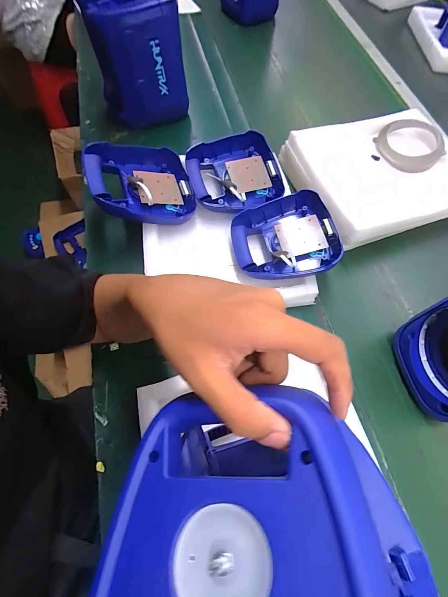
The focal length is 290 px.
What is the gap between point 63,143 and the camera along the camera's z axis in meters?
1.342

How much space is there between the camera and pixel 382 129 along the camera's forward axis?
26.26 inches

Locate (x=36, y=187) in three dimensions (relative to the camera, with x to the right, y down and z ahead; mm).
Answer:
(-1046, -624, 1713)

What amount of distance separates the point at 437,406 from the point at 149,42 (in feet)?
2.676

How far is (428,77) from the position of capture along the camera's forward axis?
1.051 m

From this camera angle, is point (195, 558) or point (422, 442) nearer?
point (195, 558)

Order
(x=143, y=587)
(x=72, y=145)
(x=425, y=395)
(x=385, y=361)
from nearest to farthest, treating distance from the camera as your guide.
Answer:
(x=143, y=587) < (x=425, y=395) < (x=385, y=361) < (x=72, y=145)

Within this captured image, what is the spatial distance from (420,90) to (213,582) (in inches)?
61.53

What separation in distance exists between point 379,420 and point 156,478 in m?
0.402

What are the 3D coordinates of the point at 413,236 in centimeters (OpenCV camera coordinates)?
(44.1, -14.3, 64.1)

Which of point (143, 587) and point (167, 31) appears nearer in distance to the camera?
point (143, 587)

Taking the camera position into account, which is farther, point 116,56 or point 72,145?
point 72,145

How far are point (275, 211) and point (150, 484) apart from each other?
49.1cm

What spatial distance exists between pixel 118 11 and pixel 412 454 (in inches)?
35.61

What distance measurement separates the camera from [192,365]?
17.5cm

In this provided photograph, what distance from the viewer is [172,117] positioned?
699mm

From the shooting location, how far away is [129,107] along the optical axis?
0.669 metres

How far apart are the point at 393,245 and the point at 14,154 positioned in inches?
76.05

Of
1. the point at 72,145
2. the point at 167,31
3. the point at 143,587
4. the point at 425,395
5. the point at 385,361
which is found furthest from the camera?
the point at 72,145

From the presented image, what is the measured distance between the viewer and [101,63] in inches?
25.27

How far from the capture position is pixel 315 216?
51.8 centimetres

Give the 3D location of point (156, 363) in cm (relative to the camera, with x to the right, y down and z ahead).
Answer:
(-10.8, 10.6, 47.5)

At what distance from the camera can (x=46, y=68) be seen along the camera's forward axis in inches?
50.91
